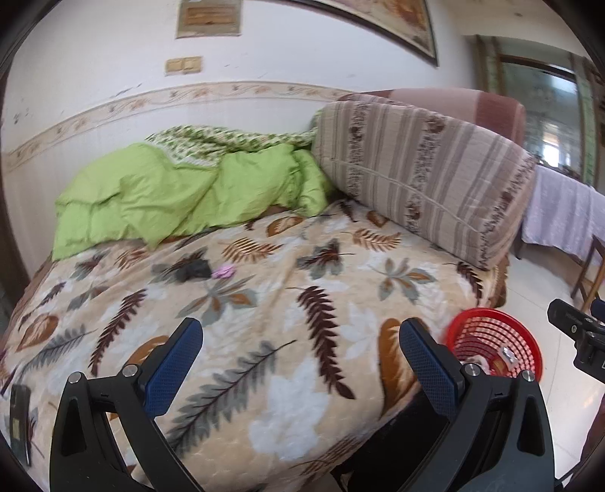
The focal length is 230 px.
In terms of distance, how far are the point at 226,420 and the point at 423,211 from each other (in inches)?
24.88

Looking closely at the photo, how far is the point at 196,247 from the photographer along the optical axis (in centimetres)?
60.4

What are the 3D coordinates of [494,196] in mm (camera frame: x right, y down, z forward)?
(423, -122, 369)

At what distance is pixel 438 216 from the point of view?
20.35 inches

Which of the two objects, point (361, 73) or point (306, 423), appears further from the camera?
point (361, 73)

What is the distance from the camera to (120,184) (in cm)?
53.8

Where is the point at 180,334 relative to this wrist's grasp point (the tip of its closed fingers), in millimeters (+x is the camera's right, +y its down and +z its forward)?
(-53, 2, -43)

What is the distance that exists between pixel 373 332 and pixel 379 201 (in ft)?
1.674

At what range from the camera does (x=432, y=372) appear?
7.2 cm

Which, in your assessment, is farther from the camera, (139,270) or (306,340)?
(139,270)

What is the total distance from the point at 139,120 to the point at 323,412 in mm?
1165

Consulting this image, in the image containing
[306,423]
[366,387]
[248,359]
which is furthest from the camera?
[248,359]

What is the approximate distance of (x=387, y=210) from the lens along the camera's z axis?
0.709 meters

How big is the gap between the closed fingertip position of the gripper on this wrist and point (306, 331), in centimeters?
22.1

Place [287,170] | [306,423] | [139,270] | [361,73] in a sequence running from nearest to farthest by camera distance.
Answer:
[306,423], [139,270], [287,170], [361,73]

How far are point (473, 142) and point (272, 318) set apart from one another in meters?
0.578

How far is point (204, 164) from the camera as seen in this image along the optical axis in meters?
0.709

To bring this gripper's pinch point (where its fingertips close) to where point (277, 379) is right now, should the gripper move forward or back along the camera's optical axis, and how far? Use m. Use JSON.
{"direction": "forward", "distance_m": 0.132}

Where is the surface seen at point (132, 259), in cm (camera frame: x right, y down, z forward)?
(-47.5, 2.1, 52.7)

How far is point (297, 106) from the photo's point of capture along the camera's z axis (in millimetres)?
1072

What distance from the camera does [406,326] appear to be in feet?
0.338

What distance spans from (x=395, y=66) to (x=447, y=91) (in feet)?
3.511

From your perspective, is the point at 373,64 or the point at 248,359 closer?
the point at 248,359

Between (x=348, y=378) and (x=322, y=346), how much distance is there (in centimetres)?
6.2

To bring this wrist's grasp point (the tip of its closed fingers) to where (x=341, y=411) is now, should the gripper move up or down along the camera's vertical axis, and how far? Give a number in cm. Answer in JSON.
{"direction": "down", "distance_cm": 15.7}

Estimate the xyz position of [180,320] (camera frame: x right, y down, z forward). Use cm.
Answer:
(-21.2, 11.9, 35.5)

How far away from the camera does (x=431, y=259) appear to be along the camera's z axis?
510 millimetres
